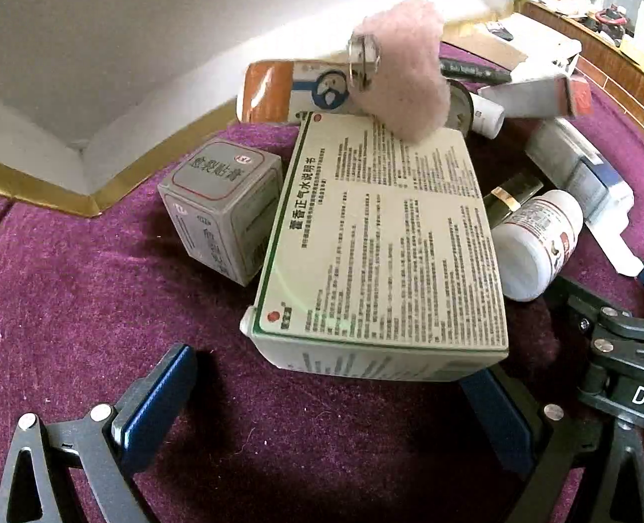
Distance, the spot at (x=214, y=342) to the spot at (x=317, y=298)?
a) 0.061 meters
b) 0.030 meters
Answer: a
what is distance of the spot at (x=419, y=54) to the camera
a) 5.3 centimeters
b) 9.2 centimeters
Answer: b
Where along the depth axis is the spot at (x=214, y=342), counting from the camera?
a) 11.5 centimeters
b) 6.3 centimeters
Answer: a
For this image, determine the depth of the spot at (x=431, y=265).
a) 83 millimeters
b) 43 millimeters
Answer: a
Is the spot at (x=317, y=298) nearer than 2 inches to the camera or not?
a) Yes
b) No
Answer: b
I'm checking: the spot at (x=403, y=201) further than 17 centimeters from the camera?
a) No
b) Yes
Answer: a
